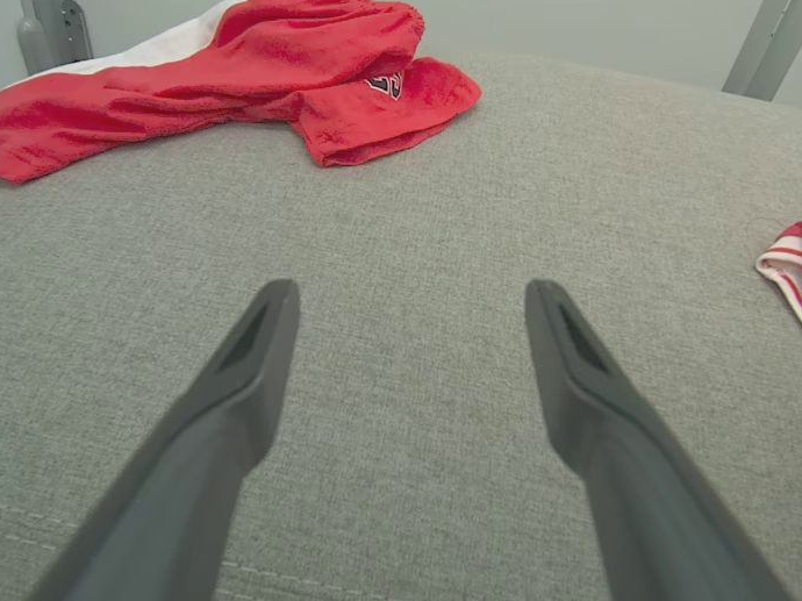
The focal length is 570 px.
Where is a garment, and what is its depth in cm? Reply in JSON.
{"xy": [293, 56], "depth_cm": 34.5}
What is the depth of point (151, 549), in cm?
6.1
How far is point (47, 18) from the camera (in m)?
0.789
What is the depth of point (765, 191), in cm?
33.0
